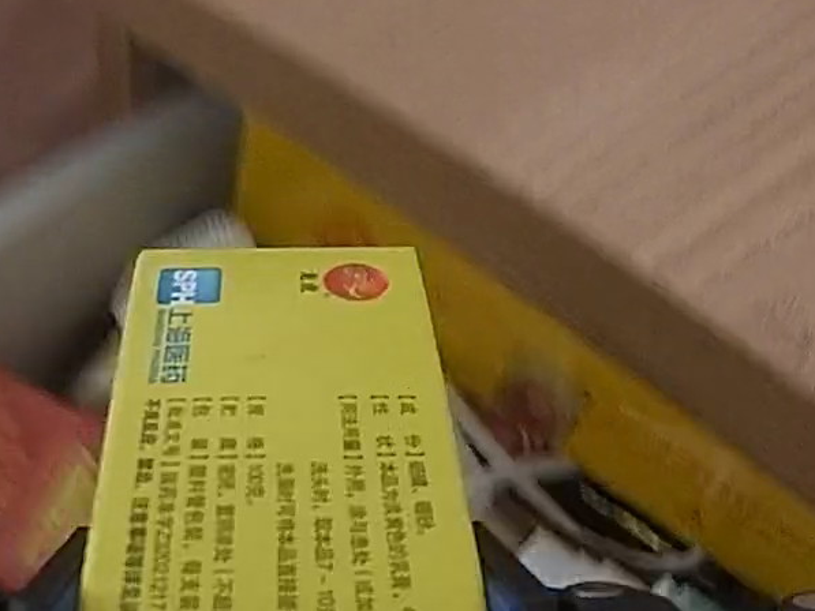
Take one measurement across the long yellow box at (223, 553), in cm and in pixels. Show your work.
Real size ≈ 4.6 cm
Endpoints: (85, 555), (474, 550)
Size in pixels = √((474 − 85)² + (555 − 550)²) = 389 px
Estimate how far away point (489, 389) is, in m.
0.281
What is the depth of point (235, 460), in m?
0.129
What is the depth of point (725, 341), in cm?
17.1
